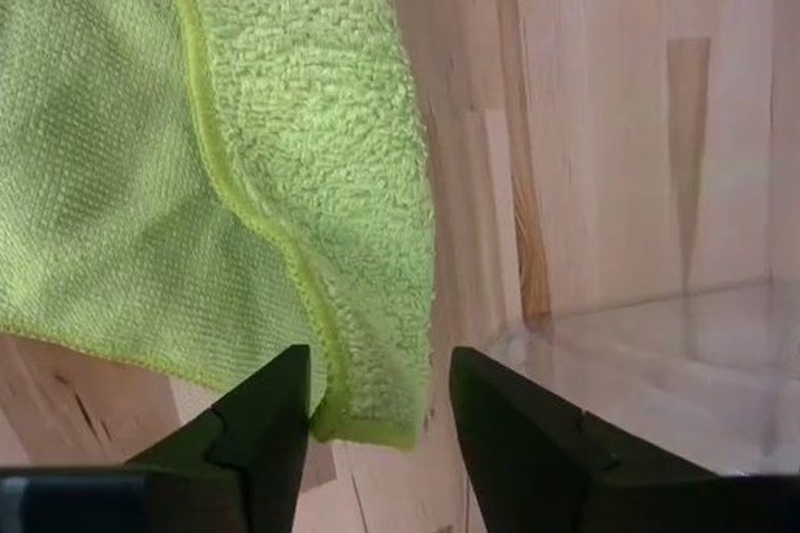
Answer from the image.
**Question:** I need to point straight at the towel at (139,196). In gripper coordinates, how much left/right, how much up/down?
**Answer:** 0.060 m to the left, then 0.034 m up.

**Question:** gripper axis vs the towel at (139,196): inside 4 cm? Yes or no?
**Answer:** No.

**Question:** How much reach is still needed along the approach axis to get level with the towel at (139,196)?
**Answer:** 0.024 m.

